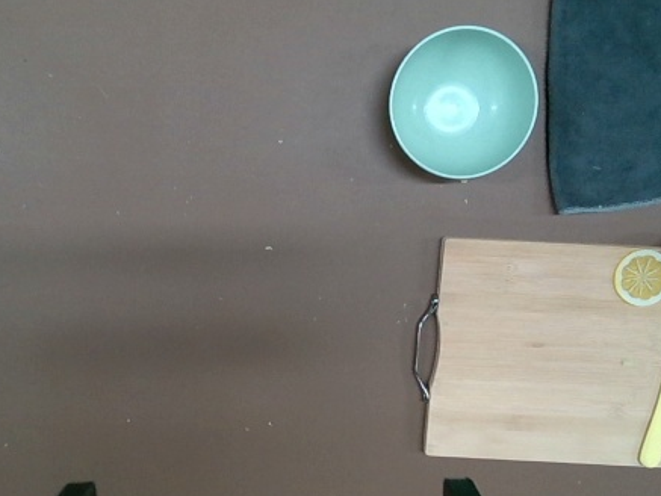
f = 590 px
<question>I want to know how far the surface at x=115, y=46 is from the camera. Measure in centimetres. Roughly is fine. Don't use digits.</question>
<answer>Fifty-seven centimetres</answer>
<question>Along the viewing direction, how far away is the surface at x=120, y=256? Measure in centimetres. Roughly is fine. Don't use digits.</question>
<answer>Sixty centimetres</answer>
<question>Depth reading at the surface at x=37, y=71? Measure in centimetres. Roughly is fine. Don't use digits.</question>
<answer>Fifty-eight centimetres</answer>
